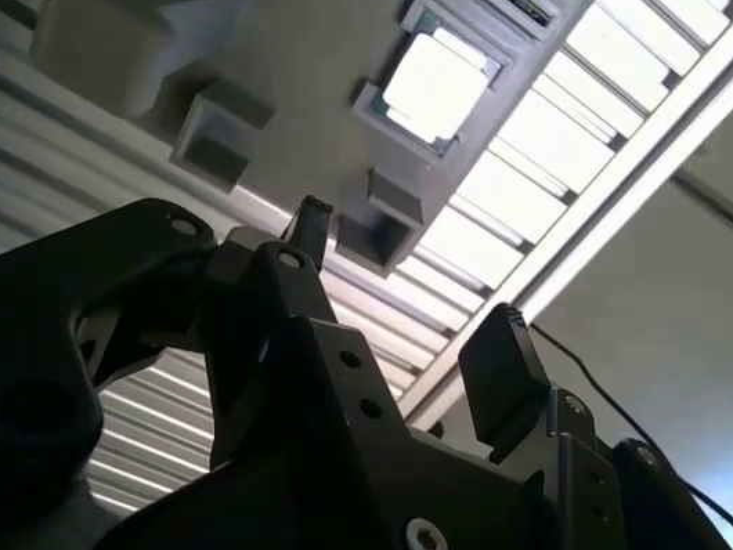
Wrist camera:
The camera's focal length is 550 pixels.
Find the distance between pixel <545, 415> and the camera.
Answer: The picture puts pixel <545, 415> at a depth of 110 mm.
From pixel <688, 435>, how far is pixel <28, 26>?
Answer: Taking depth into account, pixel <688, 435> and pixel <28, 26> are 1799 mm apart.
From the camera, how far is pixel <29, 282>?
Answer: The distance from the camera to pixel <29, 282> is 76 mm.
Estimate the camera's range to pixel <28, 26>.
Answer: The z-distance from the camera to pixel <28, 26> is 285 mm.
